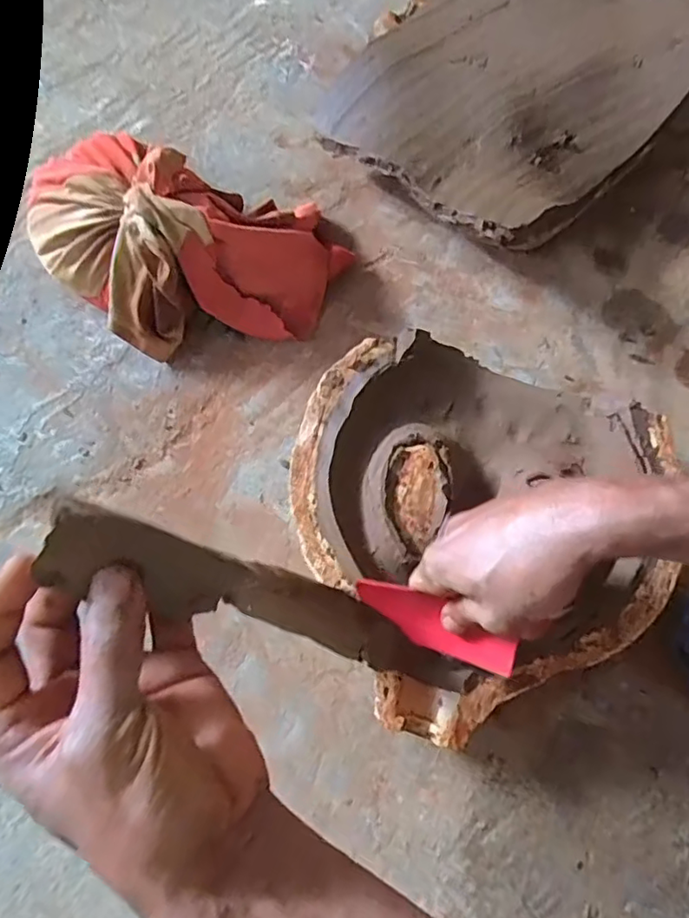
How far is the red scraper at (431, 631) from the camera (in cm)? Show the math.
Edge pixels: (357, 594), (516, 654)
Real size ~ 11.3 cm
Size in the image = sqrt((516 - 357)**2 + (654 - 594)**2) = 170 px
Focal length ~ 590 px
Distance from the camera = focal length * real size / size in the image = 590 * 11.3 / 170 = 39.2 cm
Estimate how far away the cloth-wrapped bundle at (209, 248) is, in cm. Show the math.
Edge pixels: (27, 199), (320, 316)
Real size ~ 27.5 cm
Size in the image = sqrt((320 - 27)**2 + (316 - 199)**2) = 315 px
Distance from the camera = focal length * real size / size in the image = 590 * 27.5 / 315 = 51.5 cm
